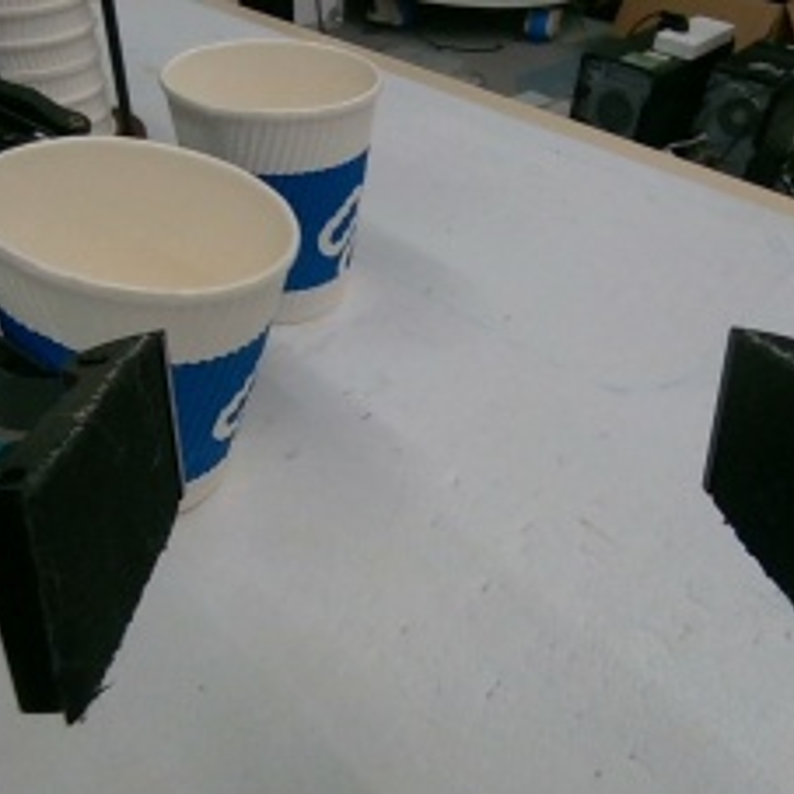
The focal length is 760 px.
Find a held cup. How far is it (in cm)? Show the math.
Position in the image: (124, 264)
Endpoints: (19, 147), (256, 374)
Size in the image = sqrt((256 - 19)^2 + (374 - 147)^2) = 328 px
True size: about 8.4 cm
Distance from the camera = focal length * true size / size in the image = 760 * 8.4 / 328 = 19.5 cm
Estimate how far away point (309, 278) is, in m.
0.30
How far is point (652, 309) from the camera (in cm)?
33.3
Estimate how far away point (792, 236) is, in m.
0.39
